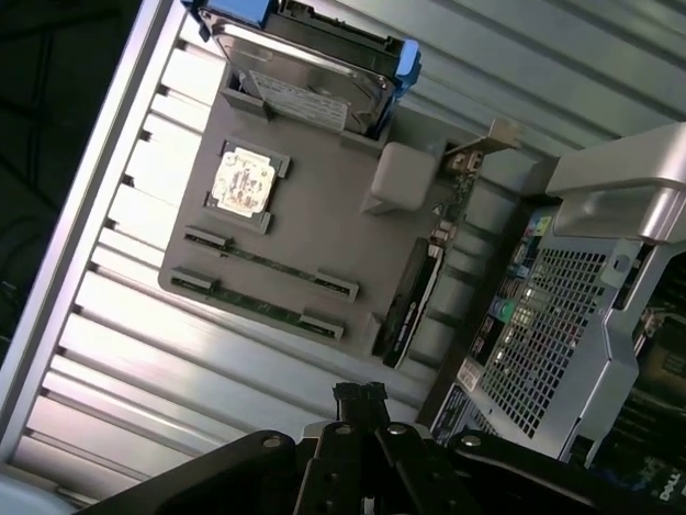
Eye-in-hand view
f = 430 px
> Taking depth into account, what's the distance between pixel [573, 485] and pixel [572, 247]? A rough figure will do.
roughly 226 mm
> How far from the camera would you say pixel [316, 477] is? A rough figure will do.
roughly 83 mm
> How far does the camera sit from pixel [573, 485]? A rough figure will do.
roughly 84 mm
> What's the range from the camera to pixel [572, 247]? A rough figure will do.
roughly 278 mm
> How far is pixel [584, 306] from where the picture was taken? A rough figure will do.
roughly 241 mm
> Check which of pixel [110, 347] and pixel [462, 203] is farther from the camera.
pixel [110, 347]
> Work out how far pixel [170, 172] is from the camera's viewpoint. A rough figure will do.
roughly 361 mm
